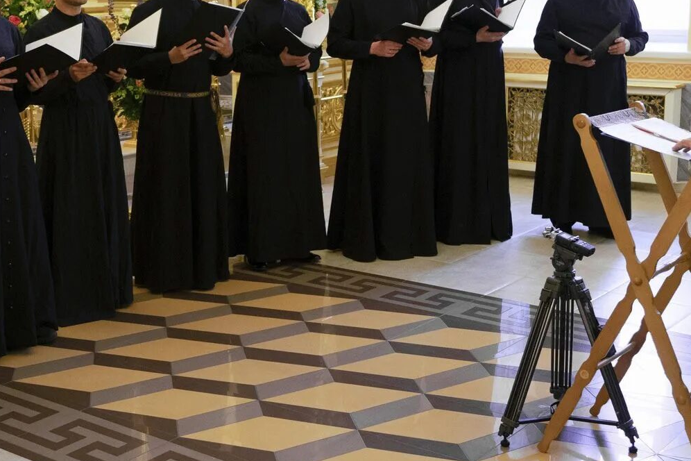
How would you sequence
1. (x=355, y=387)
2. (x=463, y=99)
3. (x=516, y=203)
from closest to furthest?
(x=355, y=387)
(x=463, y=99)
(x=516, y=203)

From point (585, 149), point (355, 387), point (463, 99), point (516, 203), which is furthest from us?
point (516, 203)

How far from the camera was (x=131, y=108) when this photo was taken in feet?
28.0

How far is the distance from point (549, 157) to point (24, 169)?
4.28 metres

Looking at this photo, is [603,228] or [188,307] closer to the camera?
[188,307]

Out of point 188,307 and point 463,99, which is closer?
point 188,307

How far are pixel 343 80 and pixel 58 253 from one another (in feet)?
17.6

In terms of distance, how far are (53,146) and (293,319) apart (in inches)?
64.7

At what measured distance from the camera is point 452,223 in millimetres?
8092

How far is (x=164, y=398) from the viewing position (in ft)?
16.9

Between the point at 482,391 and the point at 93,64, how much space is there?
2575mm

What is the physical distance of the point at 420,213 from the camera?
7.77 metres

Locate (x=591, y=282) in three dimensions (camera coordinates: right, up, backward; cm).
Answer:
(150, -31, -717)

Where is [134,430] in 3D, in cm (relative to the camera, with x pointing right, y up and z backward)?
(-90, -86, -479)

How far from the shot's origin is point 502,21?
7.68m

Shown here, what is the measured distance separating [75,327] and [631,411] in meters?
2.92

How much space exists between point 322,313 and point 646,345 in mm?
1740

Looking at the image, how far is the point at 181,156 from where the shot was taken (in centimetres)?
666

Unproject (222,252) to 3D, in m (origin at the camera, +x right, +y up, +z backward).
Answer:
(-0.77, -0.14, -7.02)

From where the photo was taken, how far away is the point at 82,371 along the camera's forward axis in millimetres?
5485

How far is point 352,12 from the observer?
7665 millimetres

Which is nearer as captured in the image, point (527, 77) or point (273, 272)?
point (273, 272)

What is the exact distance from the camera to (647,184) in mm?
10473
